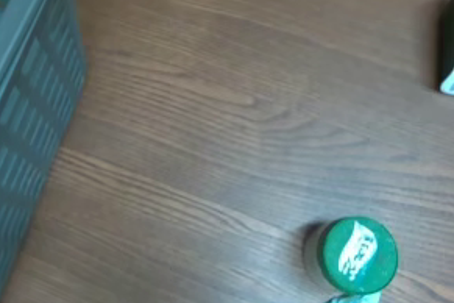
Query: Give your best guess for how wide the green ribbed lid is.
Result: 2.7 inches
